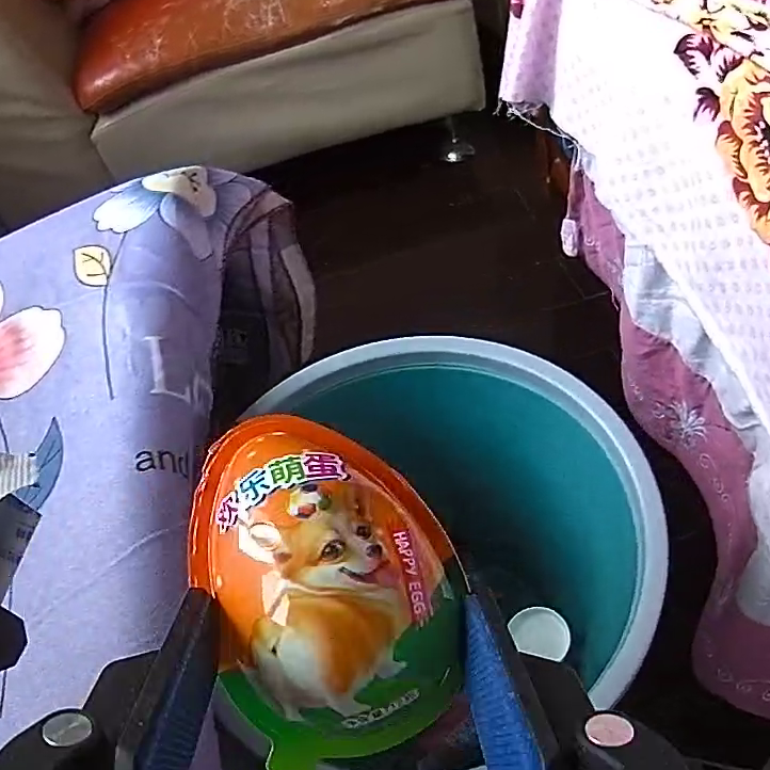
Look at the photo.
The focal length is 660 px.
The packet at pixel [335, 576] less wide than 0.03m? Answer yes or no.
no
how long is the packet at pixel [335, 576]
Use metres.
It measures roughly 0.072m.
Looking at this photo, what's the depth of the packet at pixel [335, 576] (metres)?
Approximately 0.111m.
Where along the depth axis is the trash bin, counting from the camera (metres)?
The depth is 0.384m.
